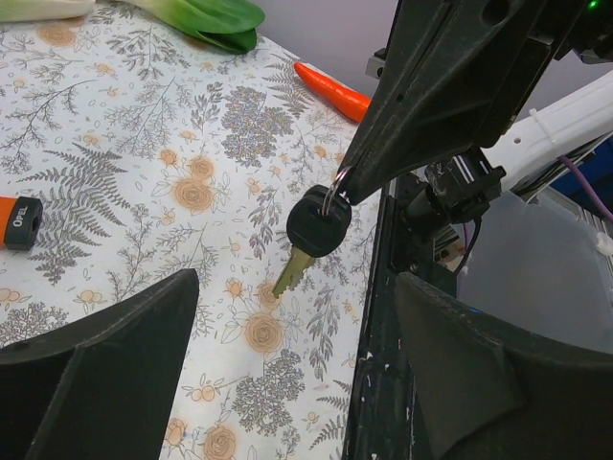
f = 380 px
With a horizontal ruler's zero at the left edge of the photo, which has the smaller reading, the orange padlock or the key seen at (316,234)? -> The orange padlock
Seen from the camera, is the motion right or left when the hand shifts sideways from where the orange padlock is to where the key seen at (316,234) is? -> Right
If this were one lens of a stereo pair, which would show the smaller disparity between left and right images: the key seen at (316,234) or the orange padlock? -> The orange padlock
